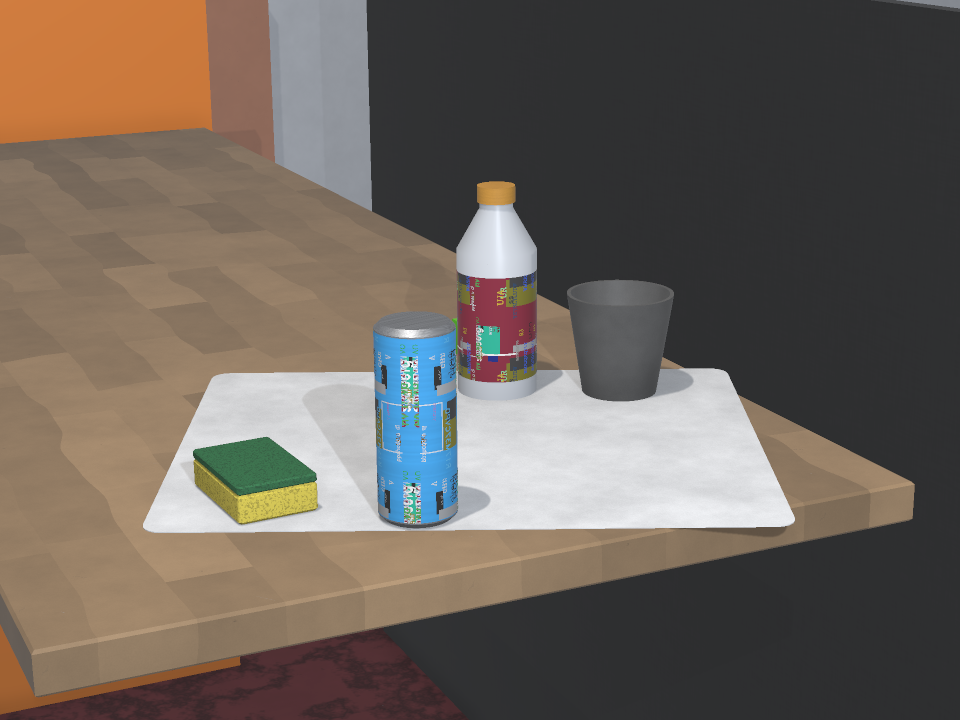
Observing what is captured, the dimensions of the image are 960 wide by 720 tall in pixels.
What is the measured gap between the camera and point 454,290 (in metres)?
1.756

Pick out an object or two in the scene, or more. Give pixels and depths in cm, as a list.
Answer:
- can (416,418): 113.5 cm
- cup (619,336): 138.7 cm

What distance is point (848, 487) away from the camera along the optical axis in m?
1.227

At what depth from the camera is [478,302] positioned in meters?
1.397

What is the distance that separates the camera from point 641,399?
141.6 centimetres

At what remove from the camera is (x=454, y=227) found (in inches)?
102.44

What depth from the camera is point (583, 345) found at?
1.408 metres

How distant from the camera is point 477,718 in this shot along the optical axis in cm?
276.7

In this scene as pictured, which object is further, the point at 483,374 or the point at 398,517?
the point at 483,374

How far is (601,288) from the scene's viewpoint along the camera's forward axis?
4.768 ft

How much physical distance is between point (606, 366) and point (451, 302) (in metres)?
0.341

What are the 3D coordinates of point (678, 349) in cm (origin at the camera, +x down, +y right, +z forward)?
(-1.2, 22.9, 205.8)

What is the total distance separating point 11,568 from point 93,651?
126 mm

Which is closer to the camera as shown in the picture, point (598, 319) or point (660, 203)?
point (598, 319)

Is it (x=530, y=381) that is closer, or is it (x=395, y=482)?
(x=395, y=482)

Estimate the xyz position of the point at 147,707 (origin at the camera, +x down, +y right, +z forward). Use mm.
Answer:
(554, -531, 2848)

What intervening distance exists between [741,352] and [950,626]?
1.324 feet

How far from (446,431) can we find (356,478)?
0.420 feet
